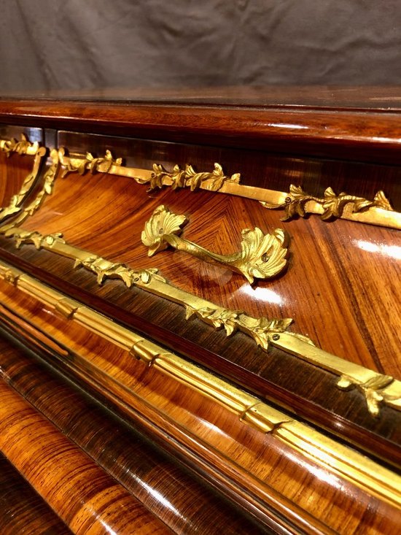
The z-distance from the camera to the gilded floral ornament located at (241, 262) is 0.63 meters.
